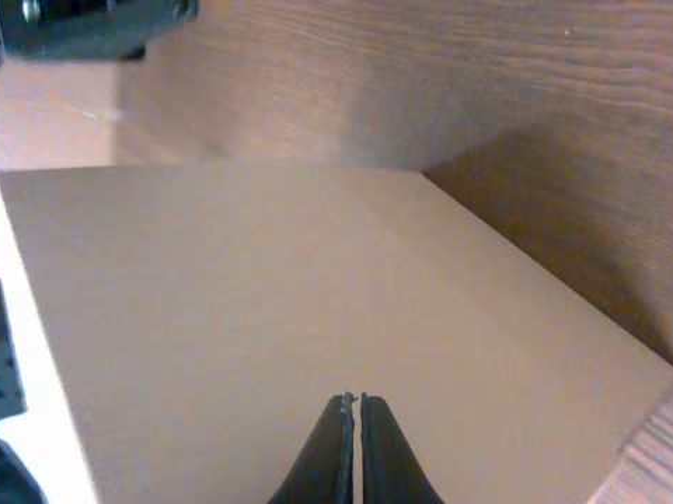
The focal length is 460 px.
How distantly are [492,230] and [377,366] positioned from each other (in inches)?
6.51

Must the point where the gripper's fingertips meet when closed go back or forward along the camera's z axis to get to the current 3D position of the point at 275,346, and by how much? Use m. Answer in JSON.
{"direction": "forward", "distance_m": 0.041}

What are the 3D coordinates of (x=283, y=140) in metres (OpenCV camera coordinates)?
(-0.049, -0.106, 0.435)

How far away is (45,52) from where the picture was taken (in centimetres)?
18.5

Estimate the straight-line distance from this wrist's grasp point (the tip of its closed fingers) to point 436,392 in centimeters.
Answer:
5.2

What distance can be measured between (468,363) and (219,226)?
0.107 m

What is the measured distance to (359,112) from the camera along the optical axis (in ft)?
1.166

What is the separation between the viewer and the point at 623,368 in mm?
188

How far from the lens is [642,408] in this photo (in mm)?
169

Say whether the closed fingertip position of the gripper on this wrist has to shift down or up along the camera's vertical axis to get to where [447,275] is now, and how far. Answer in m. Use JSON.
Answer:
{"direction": "up", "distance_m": 0.024}

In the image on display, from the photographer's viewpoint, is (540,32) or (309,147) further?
(309,147)

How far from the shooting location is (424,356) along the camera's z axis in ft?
0.496

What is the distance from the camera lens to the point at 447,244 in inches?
9.06

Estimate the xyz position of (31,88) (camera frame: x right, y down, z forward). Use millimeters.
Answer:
(-494, -266, 758)

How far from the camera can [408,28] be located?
1.027ft

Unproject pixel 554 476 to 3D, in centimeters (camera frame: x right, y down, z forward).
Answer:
(6.2, 6.4, 12.6)

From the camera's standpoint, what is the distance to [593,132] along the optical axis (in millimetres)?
228

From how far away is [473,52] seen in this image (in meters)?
0.277

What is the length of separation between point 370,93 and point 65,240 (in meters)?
0.253

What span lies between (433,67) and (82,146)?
73.8 centimetres

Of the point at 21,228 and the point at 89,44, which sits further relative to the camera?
the point at 89,44

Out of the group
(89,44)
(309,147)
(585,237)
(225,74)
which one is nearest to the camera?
(89,44)

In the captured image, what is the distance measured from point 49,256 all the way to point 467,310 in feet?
0.490

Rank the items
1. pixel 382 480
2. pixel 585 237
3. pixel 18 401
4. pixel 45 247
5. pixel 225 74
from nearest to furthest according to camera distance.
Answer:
pixel 382 480, pixel 45 247, pixel 585 237, pixel 18 401, pixel 225 74

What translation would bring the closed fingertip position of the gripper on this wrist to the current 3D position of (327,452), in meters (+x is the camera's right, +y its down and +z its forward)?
(-0.006, -0.005, -0.027)

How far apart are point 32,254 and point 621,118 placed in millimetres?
256

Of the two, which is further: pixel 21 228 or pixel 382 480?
pixel 21 228
